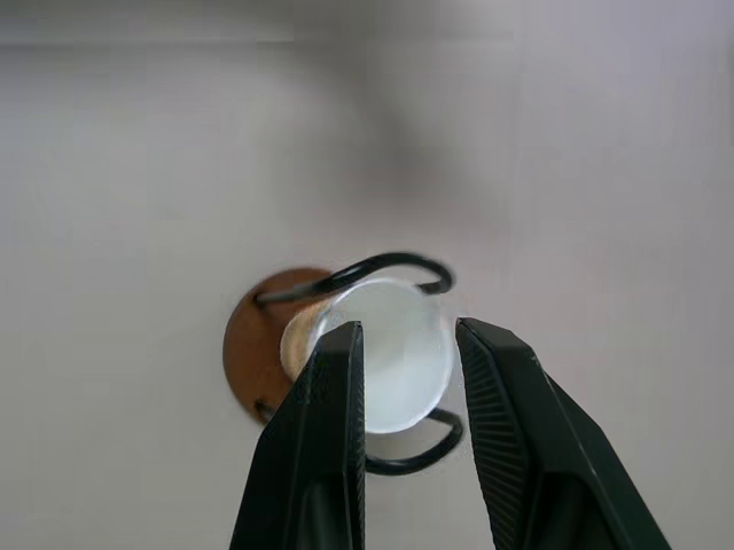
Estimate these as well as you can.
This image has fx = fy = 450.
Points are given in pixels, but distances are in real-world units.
distance from pixel 283,205 to pixel 561,394 is roughly 24 cm
distance from pixel 362,110 to pixel 419,70 is roughly 7 cm
distance from pixel 200,267 to pixel 298,260 is roughly 6 cm
Of the two, pixel 298,260 and pixel 561,394, the farther is pixel 298,260.
Along the camera's viewing axis, pixel 362,110 is 32 cm out.
